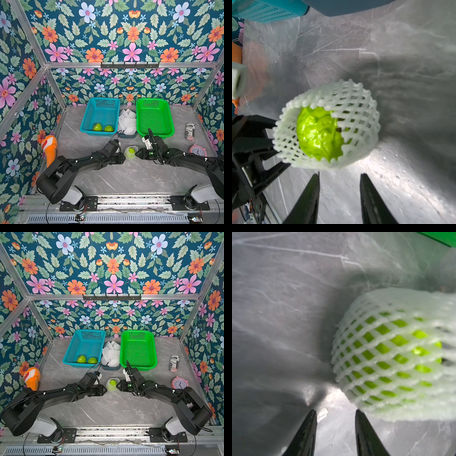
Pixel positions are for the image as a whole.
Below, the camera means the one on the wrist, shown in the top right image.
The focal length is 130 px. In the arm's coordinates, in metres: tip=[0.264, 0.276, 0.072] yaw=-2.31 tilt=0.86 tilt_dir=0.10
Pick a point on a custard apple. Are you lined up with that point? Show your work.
Custard apple: pixel (317, 133)
Going straight down, the gripper lands at: (373, 160)
Gap right in the image ≈ -0.016 m
Gap up in the image ≈ 0.032 m
Image right, in the arm's axes = (cos(yaw), sin(yaw)) = (cos(-2.31), sin(-2.31)) = (-0.674, -0.739)
Image up, in the arm's axes = (-sin(yaw), cos(yaw)) = (0.739, -0.674)
Move = gap right × image right + gap up × image up = -0.016 × (-0.674, -0.739) + 0.032 × (0.739, -0.674) = (0.034, -0.010) m
New position = tip + move = (0.264, 0.276) + (0.034, -0.010) = (0.298, 0.266) m
Length of the move = √(0.034² + (-0.010)²) = 0.035 m
Lined up (within 0.02 m)? 0.035 ≥ 0.02, so no
